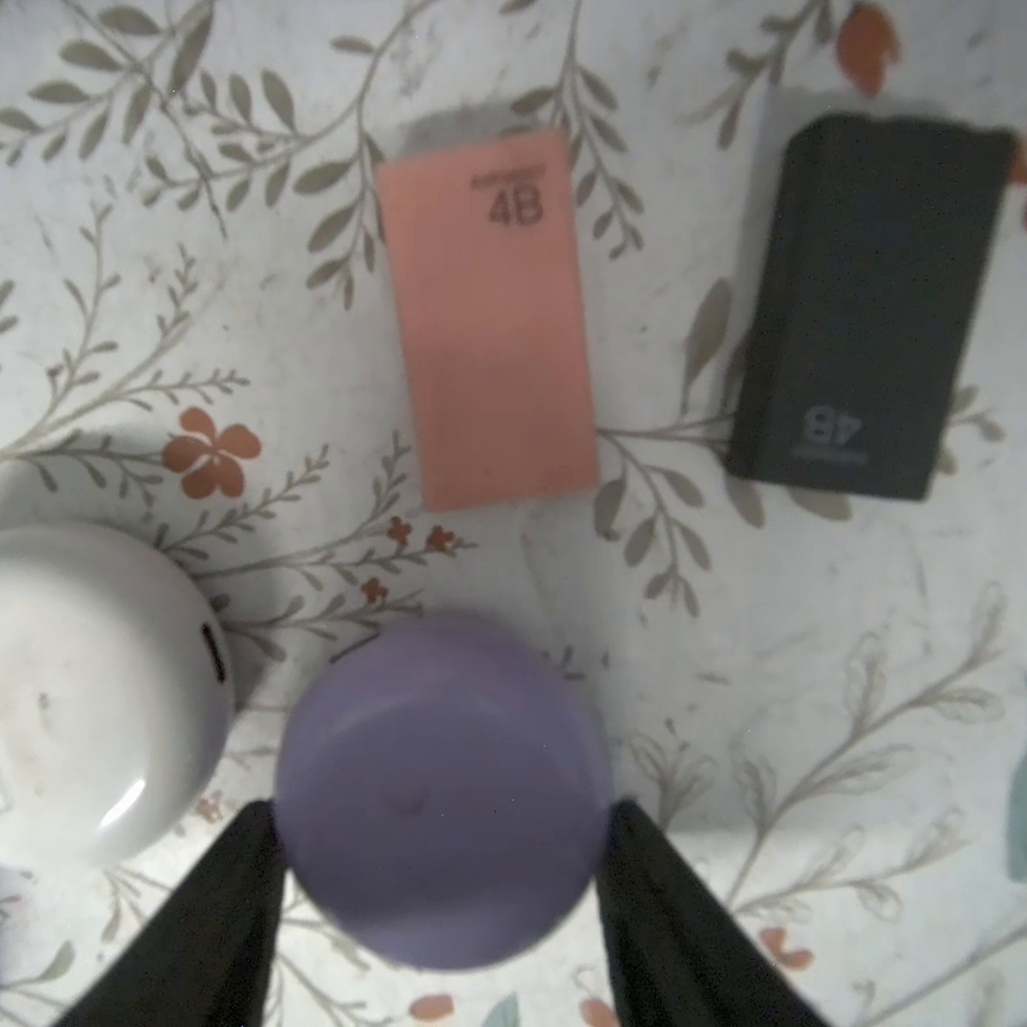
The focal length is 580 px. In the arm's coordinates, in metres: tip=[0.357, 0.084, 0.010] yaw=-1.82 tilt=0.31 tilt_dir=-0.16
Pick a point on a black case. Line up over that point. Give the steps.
Black case: pixel (891, 190)
Where the gripper would land: (450, 831)
Gap right in the image ≈ 0.055 m
Gap up in the image ≈ 0.090 m
Image right, in the arm's axes = (cos(yaw), sin(yaw)) = (cos(-1.82), sin(-1.82)) = (-0.247, -0.969)
Image up, in the arm's axes = (-sin(yaw), cos(yaw)) = (0.969, -0.247)
Move = gap right × image right + gap up × image up = 0.055 × (-0.247, -0.969) + 0.090 × (0.969, -0.247) = (0.074, -0.076) m
Goal = tip + move = (0.357, 0.084) + (0.074, -0.076) = (0.431, 0.008) m
Length of the move = √(0.074² + (-0.076)²) = 0.106 m
Lined up to begin with (within 0.02 m)? 0.106 ≥ 0.02, so no
